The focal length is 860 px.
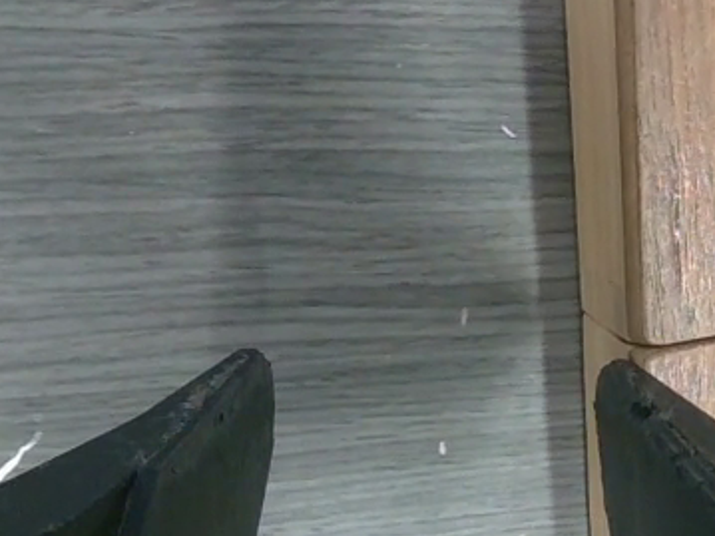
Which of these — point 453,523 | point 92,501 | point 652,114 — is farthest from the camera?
point 453,523

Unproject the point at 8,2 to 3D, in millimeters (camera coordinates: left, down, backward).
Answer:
(54, -42, -141)

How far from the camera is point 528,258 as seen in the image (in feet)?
0.530

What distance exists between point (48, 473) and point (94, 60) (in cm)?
7.5

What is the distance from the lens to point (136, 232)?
0.152m

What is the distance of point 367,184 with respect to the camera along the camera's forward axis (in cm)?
15.5

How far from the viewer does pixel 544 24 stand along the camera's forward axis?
0.151 m

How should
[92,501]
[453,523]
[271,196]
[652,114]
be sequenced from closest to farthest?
[92,501], [652,114], [271,196], [453,523]

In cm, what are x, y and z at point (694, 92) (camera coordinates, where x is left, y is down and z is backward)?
(-5.4, -2.8, -13.4)

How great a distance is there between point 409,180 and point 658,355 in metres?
0.053

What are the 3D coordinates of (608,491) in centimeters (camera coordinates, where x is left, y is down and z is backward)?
(-4.0, 3.6, -13.3)

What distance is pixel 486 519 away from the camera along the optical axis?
0.571 feet

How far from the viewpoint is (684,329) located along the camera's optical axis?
14.2 cm

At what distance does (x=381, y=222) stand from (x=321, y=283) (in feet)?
0.051

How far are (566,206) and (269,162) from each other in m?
0.055

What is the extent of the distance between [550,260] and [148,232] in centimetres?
7.3

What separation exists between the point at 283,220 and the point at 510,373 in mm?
53

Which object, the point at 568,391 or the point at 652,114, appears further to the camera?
the point at 568,391

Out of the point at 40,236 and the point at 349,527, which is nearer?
the point at 40,236

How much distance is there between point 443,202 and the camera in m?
0.157

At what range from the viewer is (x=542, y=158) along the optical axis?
0.157 metres

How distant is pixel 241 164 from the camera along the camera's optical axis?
5.96 inches

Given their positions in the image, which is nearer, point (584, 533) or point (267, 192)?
point (267, 192)
